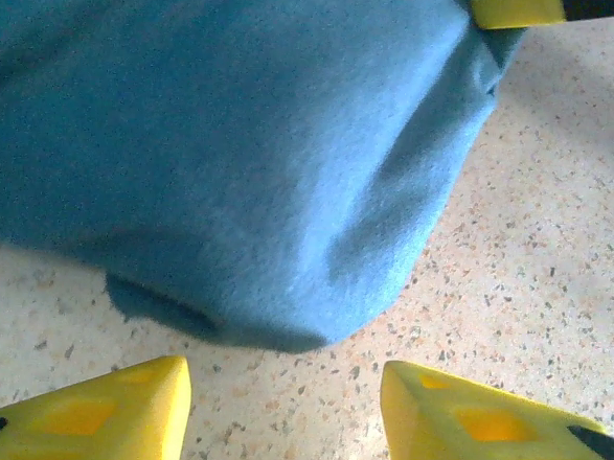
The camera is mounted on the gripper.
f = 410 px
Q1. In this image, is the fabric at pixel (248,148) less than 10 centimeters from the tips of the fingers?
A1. yes

